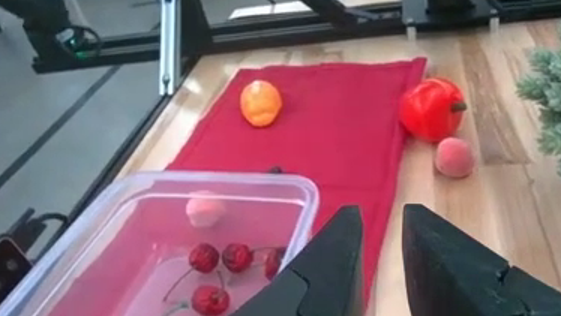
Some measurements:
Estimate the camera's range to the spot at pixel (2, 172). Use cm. 226 centimeters
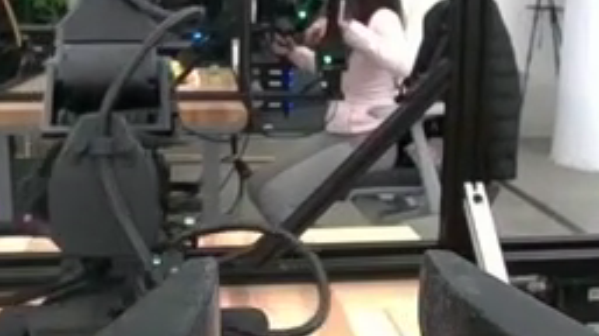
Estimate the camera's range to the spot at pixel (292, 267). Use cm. 82 centimeters
